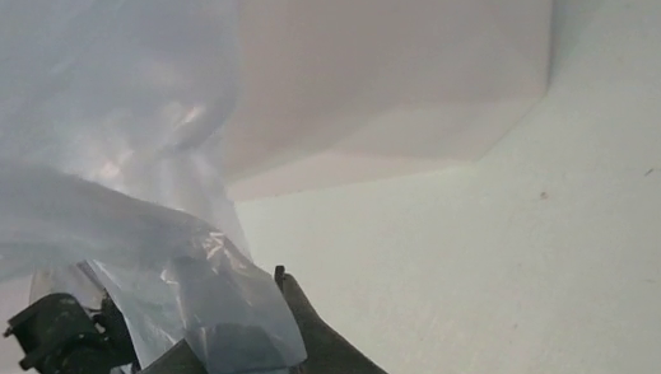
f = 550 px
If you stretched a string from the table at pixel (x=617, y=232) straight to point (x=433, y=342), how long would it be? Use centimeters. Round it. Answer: 14
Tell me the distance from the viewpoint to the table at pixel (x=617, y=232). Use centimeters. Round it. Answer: 33
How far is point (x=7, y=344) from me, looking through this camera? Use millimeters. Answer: 492
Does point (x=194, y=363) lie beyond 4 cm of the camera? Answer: Yes
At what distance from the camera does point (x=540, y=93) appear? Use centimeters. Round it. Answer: 36
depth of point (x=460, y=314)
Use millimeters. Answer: 391
